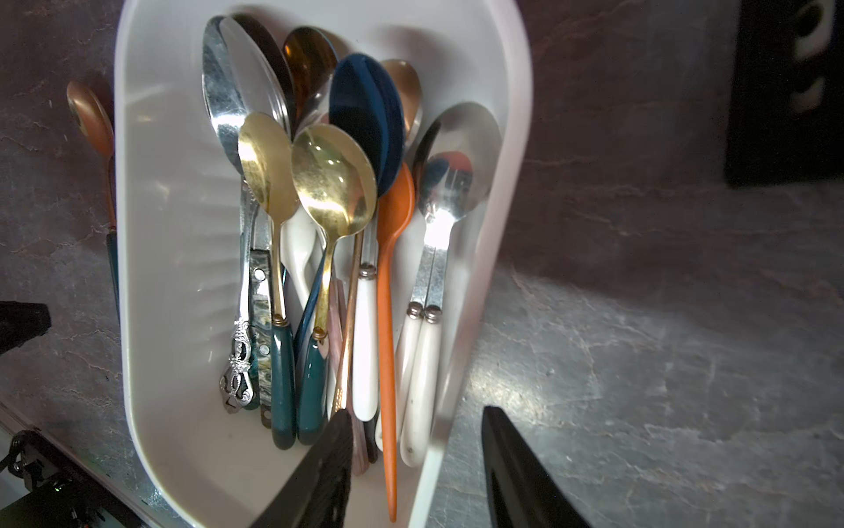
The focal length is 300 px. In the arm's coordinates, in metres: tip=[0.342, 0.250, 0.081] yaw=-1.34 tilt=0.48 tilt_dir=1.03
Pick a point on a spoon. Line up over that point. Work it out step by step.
Spoon: at (455, 160)
Spot straight below the gripper: (423, 421)
Gap right in the picture ≈ -0.003 m
Gap up in the picture ≈ 0.087 m
Picture right, in the arm's axes = (cos(yaw), sin(yaw)) = (cos(-1.34), sin(-1.34)) = (0.229, -0.973)
Picture up, in the arm's axes = (-sin(yaw), cos(yaw)) = (0.973, 0.229)
Move = gap right × picture right + gap up × picture up = -0.003 × (0.229, -0.973) + 0.087 × (0.973, 0.229) = (0.084, 0.023) m
New position = tip + move = (0.342, 0.250) + (0.084, 0.023) = (0.426, 0.273) m
Distance to move = √(0.084² + 0.023²) = 0.087 m
Lined up already (within 0.02 m)? 0.087 ≥ 0.02, so no
